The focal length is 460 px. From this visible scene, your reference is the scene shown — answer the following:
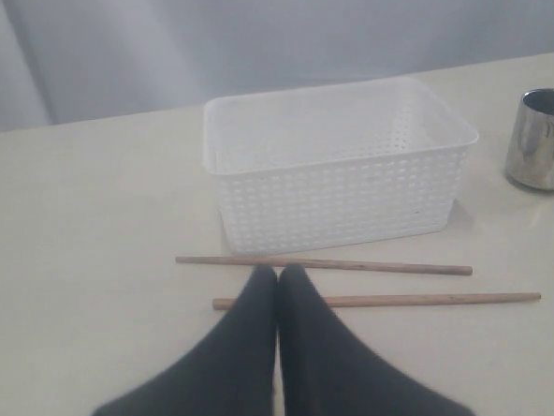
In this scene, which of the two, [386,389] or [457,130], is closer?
[386,389]

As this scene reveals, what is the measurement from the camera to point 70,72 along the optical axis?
0.63m

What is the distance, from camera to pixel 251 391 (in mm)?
62

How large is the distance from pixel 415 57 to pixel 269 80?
0.24m

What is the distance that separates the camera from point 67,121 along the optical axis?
67.4 cm

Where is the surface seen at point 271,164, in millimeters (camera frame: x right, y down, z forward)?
(-5, -46, 485)

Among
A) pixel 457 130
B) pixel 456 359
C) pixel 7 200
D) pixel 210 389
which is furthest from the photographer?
pixel 7 200

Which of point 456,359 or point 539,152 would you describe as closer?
point 456,359

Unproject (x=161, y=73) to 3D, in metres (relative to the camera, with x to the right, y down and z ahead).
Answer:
(-0.167, -0.194, 0.659)

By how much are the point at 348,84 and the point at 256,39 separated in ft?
0.87

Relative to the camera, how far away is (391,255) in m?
0.38

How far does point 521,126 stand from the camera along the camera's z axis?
417 millimetres

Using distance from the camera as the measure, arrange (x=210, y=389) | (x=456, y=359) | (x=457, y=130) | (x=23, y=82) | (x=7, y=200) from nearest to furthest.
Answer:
(x=210, y=389) < (x=456, y=359) < (x=457, y=130) < (x=7, y=200) < (x=23, y=82)

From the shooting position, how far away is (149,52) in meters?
0.64

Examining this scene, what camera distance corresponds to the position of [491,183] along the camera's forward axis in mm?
454

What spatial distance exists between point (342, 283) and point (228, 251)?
0.10m

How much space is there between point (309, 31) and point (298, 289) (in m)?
0.63

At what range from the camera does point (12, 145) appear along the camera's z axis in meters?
0.57

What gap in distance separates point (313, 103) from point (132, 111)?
344 mm

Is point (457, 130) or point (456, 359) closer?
point (456, 359)

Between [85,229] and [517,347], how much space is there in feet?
1.20

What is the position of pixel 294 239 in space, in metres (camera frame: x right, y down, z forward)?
(0.014, 0.026, 0.382)

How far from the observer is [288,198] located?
0.35 meters
